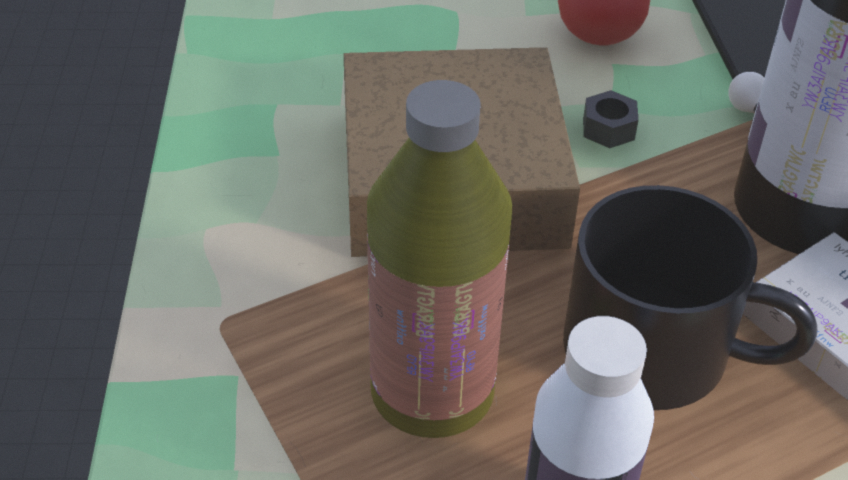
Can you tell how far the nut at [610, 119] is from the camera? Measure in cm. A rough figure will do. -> 75 cm
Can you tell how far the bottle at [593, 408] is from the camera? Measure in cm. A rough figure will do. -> 48 cm
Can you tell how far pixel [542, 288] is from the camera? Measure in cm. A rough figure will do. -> 68 cm
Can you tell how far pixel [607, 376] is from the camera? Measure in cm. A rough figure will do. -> 46 cm
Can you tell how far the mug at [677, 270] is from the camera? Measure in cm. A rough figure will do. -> 66 cm
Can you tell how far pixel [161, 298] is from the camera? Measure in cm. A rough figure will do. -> 67 cm
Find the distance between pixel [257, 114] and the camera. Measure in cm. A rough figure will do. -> 78 cm
